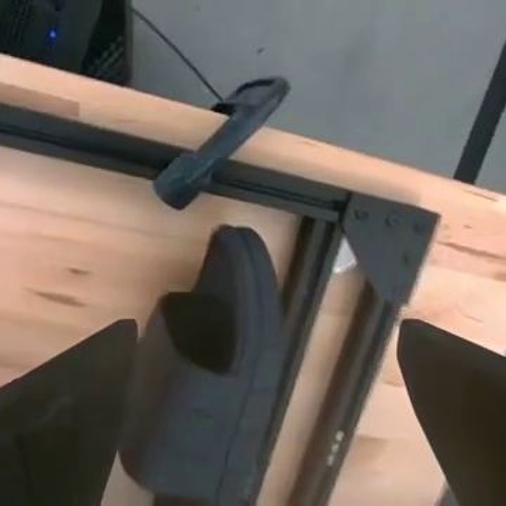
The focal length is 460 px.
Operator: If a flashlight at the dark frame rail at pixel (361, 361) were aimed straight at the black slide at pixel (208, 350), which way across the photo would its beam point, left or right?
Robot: left
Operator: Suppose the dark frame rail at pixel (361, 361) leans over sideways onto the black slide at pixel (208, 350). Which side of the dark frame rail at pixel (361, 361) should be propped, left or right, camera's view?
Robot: left
